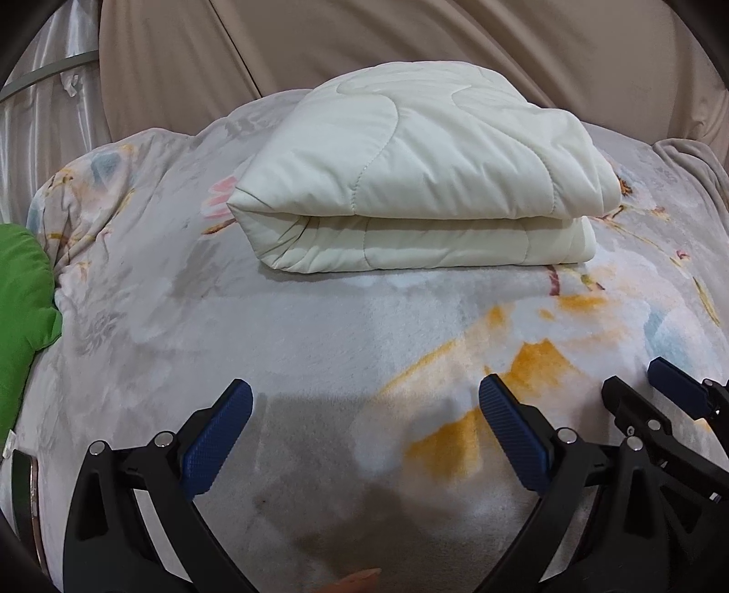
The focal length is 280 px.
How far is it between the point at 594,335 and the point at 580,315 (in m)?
0.017

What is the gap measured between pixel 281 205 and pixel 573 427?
18.8 cm

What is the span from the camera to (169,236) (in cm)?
28.3

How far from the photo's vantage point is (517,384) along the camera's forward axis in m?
0.119

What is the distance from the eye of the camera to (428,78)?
0.162 m

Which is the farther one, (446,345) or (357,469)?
(446,345)

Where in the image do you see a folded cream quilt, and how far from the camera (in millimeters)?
(410, 182), 129 millimeters

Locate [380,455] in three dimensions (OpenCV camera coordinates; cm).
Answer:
(0.7, 6.7, 10.6)

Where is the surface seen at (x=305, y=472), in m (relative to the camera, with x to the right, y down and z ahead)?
(-0.025, 0.076, 0.103)

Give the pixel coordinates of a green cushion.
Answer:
(23,292)

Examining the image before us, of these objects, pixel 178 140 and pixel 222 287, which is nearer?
pixel 222 287

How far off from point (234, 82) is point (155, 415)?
59.4cm

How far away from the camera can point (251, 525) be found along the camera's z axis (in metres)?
0.083

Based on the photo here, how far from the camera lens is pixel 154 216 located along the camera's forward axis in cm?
32.1

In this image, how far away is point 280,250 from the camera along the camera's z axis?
17.1 centimetres

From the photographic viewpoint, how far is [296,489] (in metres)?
0.097

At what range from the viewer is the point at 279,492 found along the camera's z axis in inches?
3.76

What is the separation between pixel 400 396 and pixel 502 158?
128 millimetres

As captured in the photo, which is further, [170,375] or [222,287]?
[222,287]
